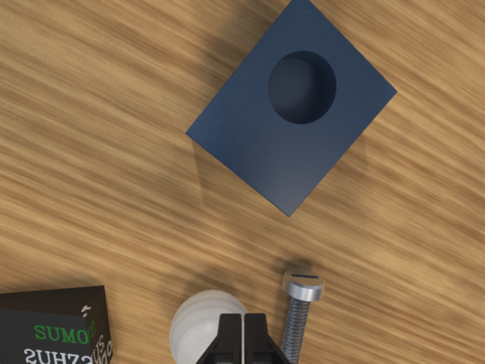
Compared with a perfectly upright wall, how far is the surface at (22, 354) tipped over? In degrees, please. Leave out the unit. 73
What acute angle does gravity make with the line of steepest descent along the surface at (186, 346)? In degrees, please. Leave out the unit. 52
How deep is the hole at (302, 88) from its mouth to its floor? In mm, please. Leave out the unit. 17
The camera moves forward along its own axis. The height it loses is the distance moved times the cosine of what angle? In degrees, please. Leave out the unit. 13
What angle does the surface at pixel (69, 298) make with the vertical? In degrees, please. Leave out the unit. 0
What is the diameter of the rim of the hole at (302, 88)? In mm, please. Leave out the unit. 29
